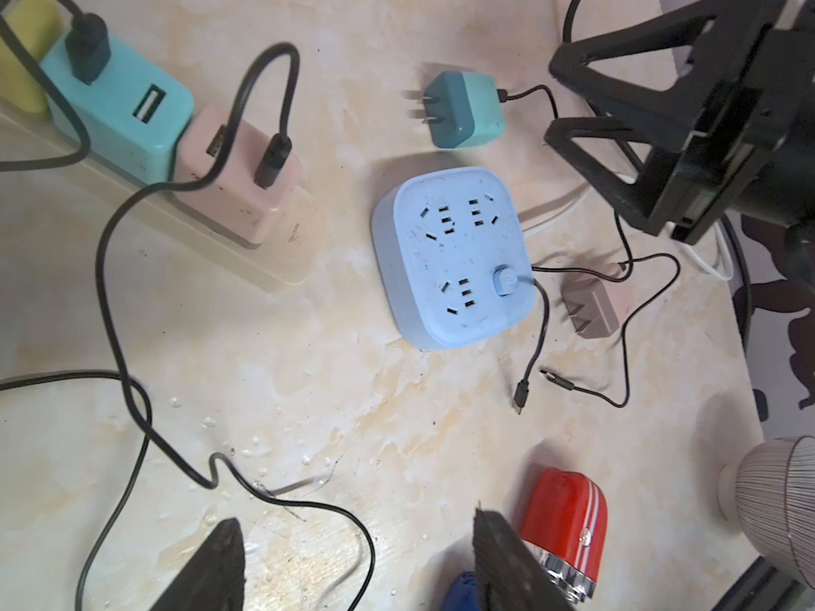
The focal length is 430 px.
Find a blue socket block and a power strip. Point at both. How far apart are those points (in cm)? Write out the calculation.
Blue socket block: pixel (454, 255), depth ~ 25.1 cm
Power strip: pixel (259, 262), depth ~ 19.9 cm
Gap in the image plane ~ 10.4 cm
Depth gap = 25.1 - 19.9 = 5.2 cm
Distance = sqrt(gap in the image plane**2 + depth gap**2) = sqrt(10.4**2 + 5.2**2) = 11.6 cm
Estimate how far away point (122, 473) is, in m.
0.189
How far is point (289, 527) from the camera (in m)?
0.219
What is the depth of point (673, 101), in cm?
18.7
